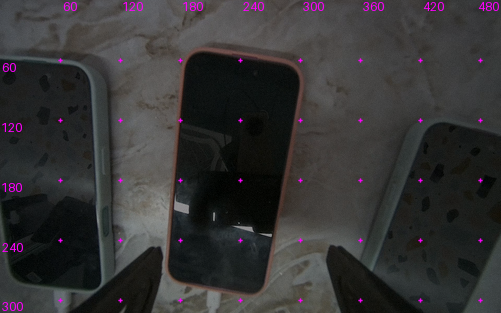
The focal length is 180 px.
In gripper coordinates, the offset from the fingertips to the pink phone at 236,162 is 8 millimetres to the left, 34 millimetres up and 36 millimetres forward.
